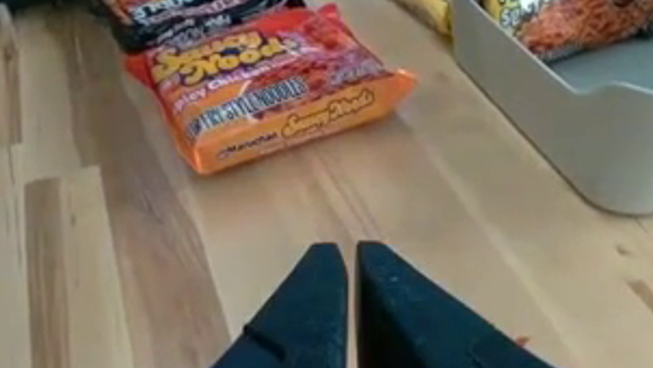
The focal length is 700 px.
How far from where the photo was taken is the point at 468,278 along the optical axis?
336 mm

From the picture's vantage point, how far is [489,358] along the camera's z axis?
0.070 meters

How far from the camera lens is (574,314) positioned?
32.0 centimetres

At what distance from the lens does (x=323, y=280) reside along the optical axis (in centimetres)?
9.0

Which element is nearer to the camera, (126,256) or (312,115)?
(126,256)

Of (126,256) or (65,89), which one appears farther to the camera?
(65,89)

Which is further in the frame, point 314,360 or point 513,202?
point 513,202

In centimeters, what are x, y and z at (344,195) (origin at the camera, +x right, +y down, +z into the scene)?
(0.9, 0.6, 37.9)

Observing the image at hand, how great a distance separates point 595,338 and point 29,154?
0.323 metres

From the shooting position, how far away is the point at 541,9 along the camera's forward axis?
0.428 metres

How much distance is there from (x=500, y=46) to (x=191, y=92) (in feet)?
0.574

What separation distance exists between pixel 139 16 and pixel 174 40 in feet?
0.137

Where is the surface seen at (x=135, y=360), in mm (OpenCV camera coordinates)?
(-85, 77, 309)

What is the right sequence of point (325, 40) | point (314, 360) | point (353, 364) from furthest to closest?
point (325, 40), point (353, 364), point (314, 360)

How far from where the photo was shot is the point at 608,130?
330 millimetres

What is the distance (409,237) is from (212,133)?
11.5 centimetres

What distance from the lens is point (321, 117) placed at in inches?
15.54

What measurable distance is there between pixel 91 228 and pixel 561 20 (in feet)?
0.989

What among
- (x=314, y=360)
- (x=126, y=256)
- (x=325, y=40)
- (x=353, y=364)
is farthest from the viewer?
(x=325, y=40)

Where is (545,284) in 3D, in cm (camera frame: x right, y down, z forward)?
(10.0, 4.6, 33.2)

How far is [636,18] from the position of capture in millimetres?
447

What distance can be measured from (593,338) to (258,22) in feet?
0.896

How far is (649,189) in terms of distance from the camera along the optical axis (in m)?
0.346
